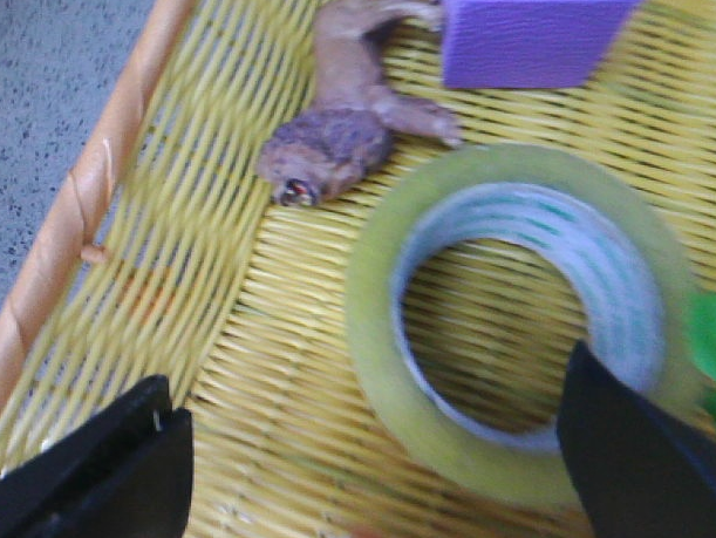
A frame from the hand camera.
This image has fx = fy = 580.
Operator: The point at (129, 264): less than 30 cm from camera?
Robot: yes
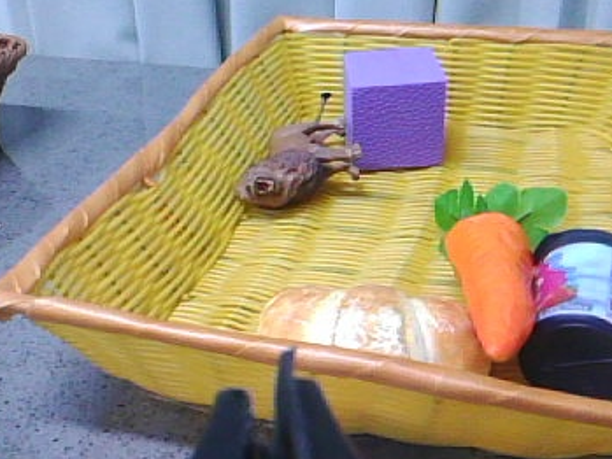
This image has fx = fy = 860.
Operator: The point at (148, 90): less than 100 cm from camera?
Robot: yes
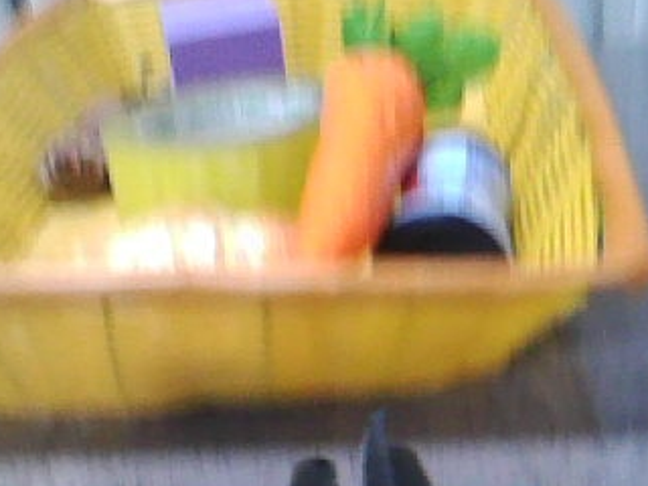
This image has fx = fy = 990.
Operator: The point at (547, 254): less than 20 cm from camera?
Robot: no
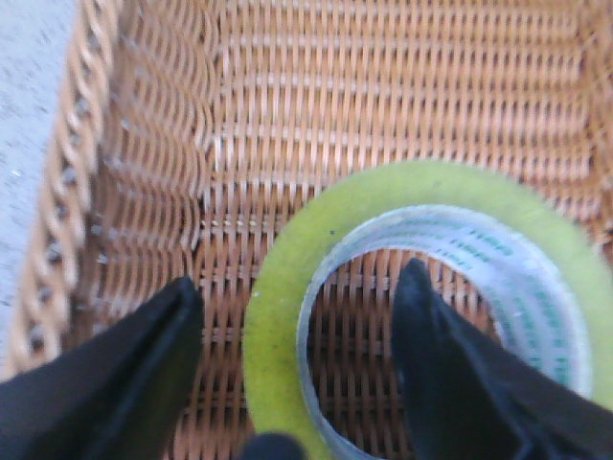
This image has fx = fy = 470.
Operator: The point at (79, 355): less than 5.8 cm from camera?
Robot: no
